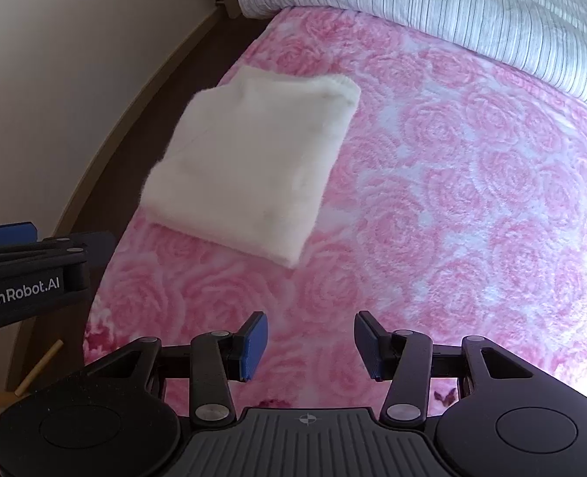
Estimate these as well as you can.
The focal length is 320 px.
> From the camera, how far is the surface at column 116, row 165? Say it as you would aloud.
forty-eight inches
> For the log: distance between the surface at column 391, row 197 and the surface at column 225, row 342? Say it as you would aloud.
sixteen inches
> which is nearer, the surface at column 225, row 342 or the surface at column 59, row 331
the surface at column 225, row 342
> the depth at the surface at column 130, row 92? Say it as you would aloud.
forty-six inches
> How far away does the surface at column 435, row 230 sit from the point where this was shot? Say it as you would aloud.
sixteen inches
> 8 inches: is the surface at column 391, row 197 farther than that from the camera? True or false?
true
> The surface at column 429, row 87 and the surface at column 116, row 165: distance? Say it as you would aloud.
forty-nine inches
